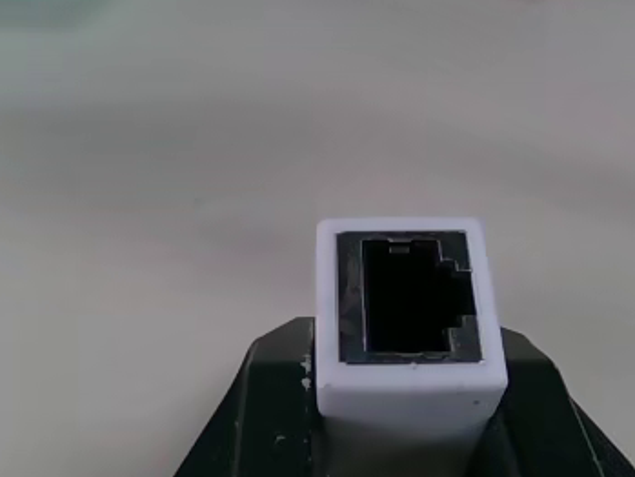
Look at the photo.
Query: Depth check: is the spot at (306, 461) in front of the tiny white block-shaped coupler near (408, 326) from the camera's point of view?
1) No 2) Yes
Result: 2
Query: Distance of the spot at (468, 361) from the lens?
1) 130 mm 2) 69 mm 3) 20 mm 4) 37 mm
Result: 2
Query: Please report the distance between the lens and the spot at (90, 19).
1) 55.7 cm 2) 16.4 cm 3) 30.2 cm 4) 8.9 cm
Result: 2
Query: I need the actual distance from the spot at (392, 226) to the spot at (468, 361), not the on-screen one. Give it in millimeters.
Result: 19 mm.
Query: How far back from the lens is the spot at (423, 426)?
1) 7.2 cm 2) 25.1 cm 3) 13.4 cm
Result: 1
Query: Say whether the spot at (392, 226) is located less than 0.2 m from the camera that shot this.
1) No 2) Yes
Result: 2
